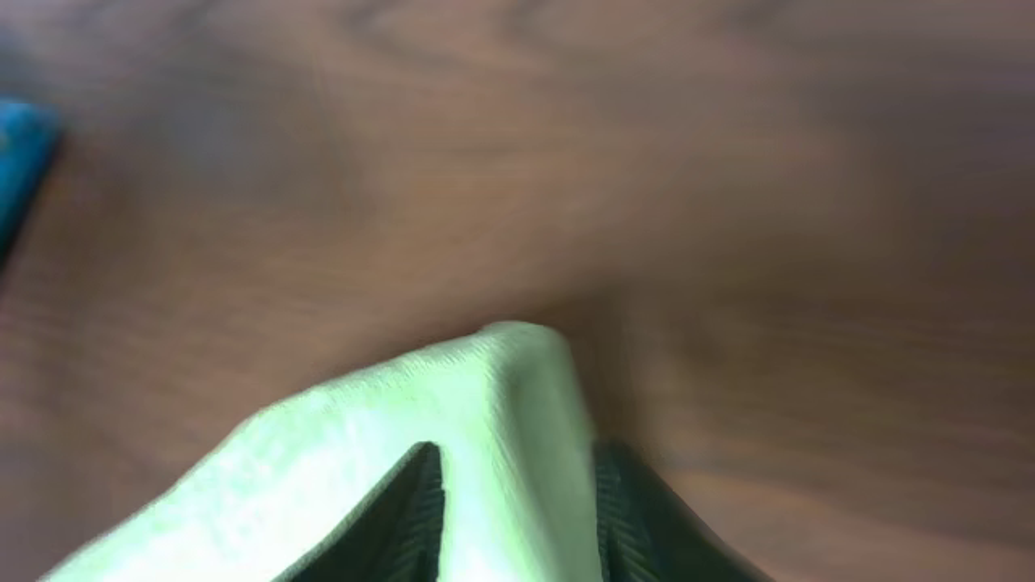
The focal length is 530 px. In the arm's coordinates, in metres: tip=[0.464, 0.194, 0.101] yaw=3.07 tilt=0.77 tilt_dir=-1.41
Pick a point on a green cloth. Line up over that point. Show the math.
Green cloth: pixel (476, 395)
Going straight down, the gripper lands at: (572, 472)
Error right in the picture ≈ -0.031 m
Error up in the picture ≈ 0.026 m
Picture right, in the arm's axes = (cos(yaw), sin(yaw)) = (cos(3.07), sin(3.07)) = (-0.997, 0.072)
Picture up, in the arm's axes = (-sin(yaw), cos(yaw)) = (-0.072, -0.997)
Move = error right × picture right + error up × picture up = -0.031 × (-0.997, 0.072) + 0.026 × (-0.072, -0.997) = (0.029, -0.028) m
New position = tip + move = (0.464, 0.194) + (0.029, -0.028) = (0.493, 0.166) m
Distance to move = √(0.029² + (-0.028)²) = 0.040 m
Lined up to begin with (within 0.02 m)? 0.040 ≥ 0.02, so no
